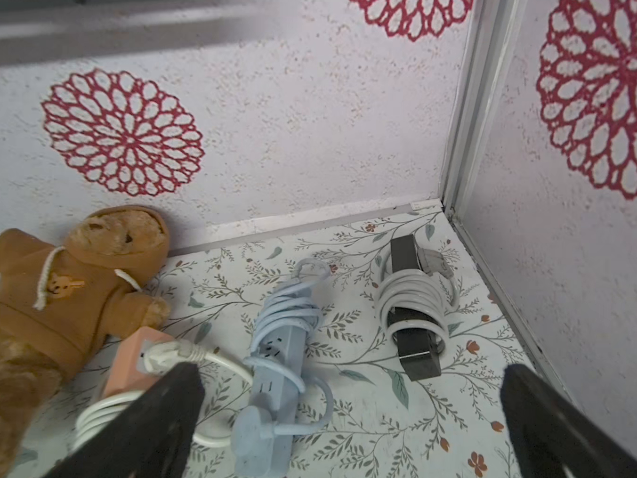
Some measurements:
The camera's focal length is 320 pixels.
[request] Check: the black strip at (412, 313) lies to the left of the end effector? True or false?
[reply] False.
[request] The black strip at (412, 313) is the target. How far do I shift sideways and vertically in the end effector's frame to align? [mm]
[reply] 61 right / 155 down
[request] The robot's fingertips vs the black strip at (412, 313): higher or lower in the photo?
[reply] Lower.
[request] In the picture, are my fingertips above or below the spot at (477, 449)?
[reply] Above.
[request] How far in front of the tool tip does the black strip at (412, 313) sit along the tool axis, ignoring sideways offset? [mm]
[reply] 185
